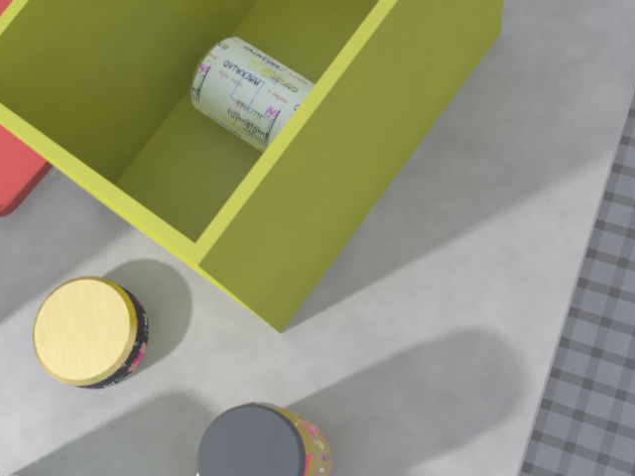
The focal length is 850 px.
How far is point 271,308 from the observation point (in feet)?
1.968

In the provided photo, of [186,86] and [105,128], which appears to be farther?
[186,86]

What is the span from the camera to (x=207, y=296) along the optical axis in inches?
26.55

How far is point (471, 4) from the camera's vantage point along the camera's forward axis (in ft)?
1.928

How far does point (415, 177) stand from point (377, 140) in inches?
3.89

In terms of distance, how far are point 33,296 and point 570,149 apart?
0.445 m

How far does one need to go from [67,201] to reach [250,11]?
226mm

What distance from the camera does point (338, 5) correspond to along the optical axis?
72.3cm

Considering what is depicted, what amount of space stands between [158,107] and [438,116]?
228 millimetres

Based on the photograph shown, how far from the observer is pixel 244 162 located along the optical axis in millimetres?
698

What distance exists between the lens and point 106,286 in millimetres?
653

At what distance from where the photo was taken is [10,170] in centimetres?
73.1

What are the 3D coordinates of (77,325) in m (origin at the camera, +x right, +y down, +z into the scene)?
(-0.183, 0.067, 0.648)

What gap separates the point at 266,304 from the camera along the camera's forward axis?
0.585m

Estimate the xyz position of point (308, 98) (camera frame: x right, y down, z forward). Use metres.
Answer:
(-0.005, -0.076, 0.464)

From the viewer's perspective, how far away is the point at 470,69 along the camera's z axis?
0.682 meters

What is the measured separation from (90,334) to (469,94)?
35.1 cm

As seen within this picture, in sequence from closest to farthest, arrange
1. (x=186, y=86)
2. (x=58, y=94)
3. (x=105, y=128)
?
(x=58, y=94) → (x=105, y=128) → (x=186, y=86)

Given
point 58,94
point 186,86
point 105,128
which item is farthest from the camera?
point 186,86

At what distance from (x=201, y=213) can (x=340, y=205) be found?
14.4 centimetres

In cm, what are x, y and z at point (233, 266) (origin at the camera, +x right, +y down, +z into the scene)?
(-4.8, 1.6, 49.2)
